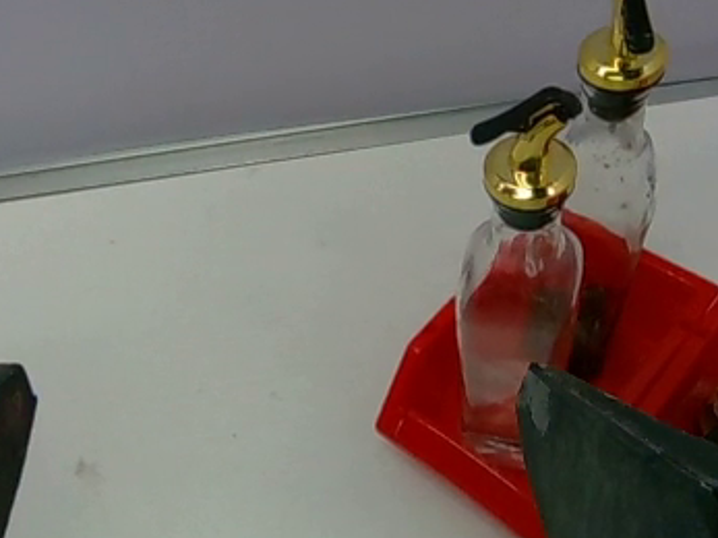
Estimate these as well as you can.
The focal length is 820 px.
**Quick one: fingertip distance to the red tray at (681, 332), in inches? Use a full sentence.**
From the fingertips, the distance to the red tray comes to 15 inches.

